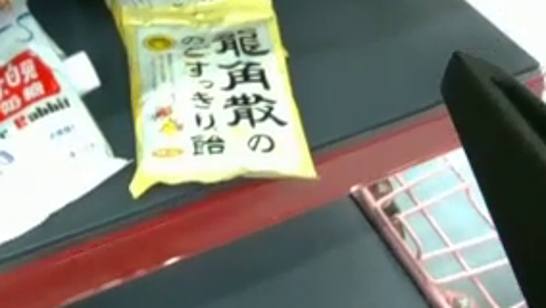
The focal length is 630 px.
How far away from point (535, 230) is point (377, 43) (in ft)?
1.596

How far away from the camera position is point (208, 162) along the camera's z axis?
443 mm

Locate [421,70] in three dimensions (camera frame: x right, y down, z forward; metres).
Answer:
(0.124, -0.072, 0.568)

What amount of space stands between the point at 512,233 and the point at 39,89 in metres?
0.382

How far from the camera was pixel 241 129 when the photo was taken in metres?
0.464

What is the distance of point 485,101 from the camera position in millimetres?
124

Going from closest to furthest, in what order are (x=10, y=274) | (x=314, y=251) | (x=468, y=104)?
(x=468, y=104)
(x=10, y=274)
(x=314, y=251)

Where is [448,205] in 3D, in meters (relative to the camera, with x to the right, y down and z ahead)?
(0.265, 0.078, 1.062)

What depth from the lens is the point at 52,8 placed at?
540 mm

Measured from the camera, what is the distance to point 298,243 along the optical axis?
88.3 cm

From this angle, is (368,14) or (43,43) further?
(368,14)

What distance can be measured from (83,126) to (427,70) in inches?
11.81

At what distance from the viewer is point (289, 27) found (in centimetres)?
57.6

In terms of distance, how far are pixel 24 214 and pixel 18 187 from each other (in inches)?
0.73

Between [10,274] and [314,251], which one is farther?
[314,251]

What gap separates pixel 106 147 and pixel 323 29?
239mm

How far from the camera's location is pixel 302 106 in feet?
1.699

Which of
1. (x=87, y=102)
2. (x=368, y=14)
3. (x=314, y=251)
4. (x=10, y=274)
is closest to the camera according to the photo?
(x=10, y=274)

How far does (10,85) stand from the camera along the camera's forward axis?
42.9 cm

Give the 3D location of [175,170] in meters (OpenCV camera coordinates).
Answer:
(-0.068, 0.012, 0.436)

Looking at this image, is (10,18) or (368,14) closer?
(10,18)

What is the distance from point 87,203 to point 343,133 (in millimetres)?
205

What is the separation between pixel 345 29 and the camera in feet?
1.922
